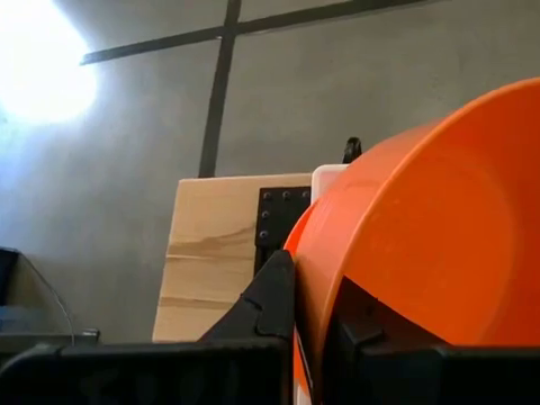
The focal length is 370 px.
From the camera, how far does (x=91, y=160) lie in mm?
1751

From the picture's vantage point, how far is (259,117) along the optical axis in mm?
1501

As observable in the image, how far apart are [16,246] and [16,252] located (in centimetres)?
5.2

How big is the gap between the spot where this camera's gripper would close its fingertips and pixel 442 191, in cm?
5.9

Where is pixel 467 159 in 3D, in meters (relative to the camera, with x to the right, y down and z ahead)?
(0.067, -0.015, 0.123)

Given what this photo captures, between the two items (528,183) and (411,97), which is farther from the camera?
(411,97)

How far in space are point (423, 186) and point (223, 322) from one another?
0.090 metres

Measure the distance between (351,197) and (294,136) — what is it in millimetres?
1352

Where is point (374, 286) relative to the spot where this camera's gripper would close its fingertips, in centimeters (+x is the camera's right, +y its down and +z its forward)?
(2.7, 1.0, 2.0)

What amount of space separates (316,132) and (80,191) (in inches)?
44.81

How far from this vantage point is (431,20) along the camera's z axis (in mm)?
1391

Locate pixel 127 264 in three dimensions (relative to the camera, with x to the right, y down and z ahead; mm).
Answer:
(-583, 256, 1483)

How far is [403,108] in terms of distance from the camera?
4.288ft

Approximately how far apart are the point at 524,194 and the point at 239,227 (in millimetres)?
292

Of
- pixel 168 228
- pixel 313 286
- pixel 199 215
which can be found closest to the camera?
pixel 313 286

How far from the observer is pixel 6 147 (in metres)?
2.010

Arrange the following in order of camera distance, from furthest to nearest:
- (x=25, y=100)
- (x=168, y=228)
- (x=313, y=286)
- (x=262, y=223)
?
(x=25, y=100), (x=168, y=228), (x=262, y=223), (x=313, y=286)

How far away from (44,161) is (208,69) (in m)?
0.988

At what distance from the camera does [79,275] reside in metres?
1.548

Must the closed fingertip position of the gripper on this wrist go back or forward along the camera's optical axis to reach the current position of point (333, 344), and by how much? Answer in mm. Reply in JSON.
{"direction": "back", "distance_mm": 36}

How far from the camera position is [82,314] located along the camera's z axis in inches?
58.17

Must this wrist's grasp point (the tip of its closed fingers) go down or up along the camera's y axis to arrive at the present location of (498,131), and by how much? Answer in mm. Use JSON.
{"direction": "up", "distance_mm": 42}

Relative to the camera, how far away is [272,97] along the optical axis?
151.2 centimetres

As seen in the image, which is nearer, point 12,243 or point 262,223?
point 262,223

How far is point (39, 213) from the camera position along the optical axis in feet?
5.759

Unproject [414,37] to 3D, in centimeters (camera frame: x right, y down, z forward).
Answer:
(55.1, -62.9, 138.8)
